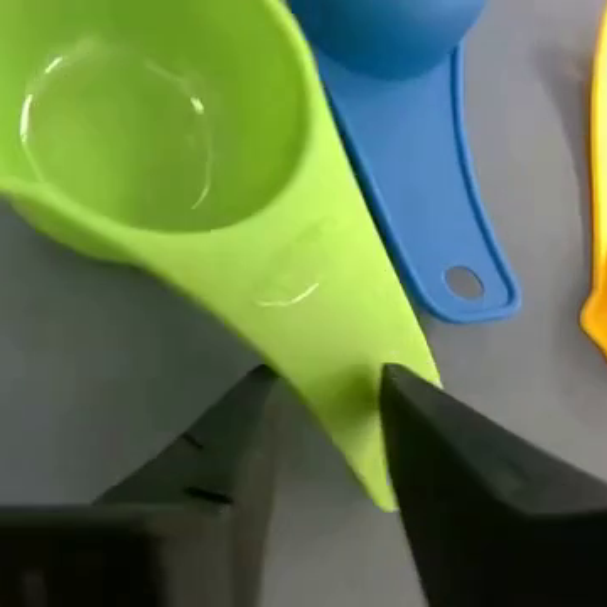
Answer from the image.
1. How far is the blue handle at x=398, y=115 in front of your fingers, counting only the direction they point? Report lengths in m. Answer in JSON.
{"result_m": 0.063}
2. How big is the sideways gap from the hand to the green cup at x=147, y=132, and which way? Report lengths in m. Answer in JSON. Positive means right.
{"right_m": -0.039}
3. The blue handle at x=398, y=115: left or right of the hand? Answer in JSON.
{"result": "right"}
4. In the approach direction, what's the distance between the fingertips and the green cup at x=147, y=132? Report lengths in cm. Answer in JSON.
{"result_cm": 2.0}
